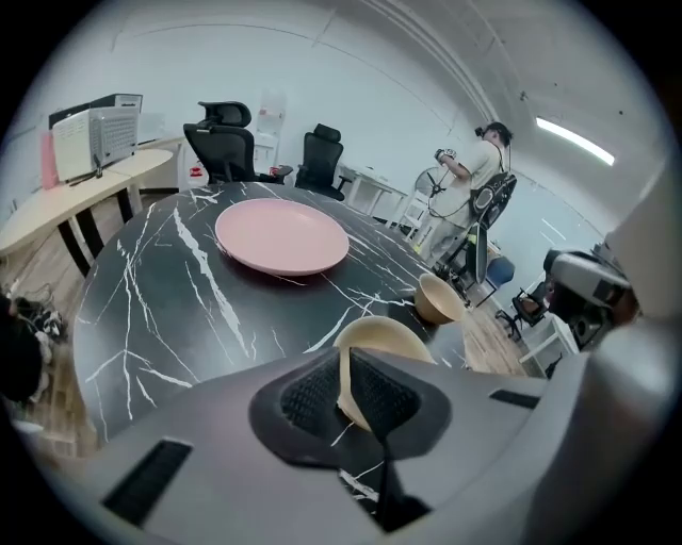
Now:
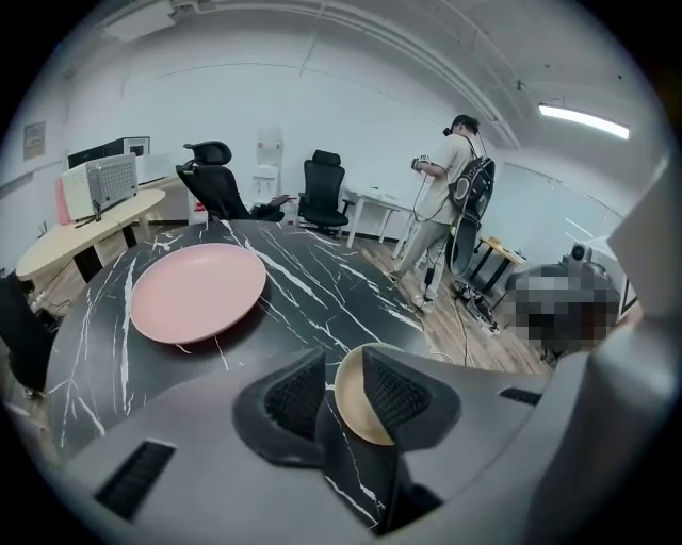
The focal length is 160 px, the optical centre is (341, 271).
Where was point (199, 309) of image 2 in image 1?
[294, 251]
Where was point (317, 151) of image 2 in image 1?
[318, 125]
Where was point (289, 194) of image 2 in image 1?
[289, 165]
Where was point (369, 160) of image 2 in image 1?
[367, 140]
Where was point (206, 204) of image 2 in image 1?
[209, 169]
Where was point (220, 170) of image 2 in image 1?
[238, 132]
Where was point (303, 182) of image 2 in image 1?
[301, 155]
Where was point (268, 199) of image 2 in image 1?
[265, 168]
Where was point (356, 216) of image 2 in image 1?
[352, 193]
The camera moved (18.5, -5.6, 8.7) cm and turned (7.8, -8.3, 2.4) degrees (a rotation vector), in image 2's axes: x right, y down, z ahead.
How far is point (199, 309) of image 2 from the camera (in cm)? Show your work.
Same point in image 1: (294, 251)
Lens distortion: too large to triangulate
Estimated depth: about 20.5 cm
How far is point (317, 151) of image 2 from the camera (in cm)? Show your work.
Same point in image 1: (318, 125)
Lens distortion: too large to triangulate
Estimated depth: about 159.3 cm
